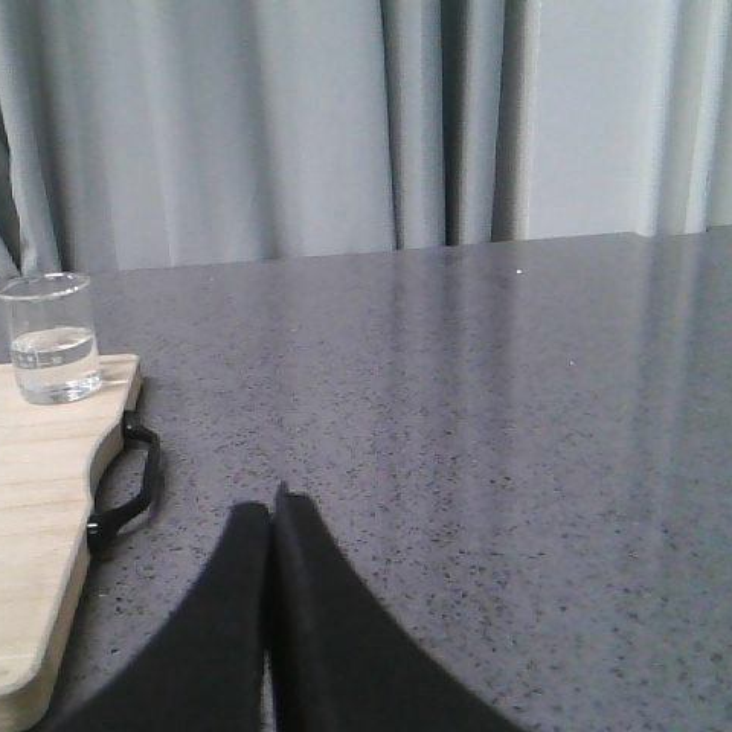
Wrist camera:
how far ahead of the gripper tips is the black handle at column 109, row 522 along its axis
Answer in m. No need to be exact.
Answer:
0.15m.
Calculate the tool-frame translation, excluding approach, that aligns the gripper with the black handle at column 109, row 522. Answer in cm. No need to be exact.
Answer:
6cm left, 10cm down.
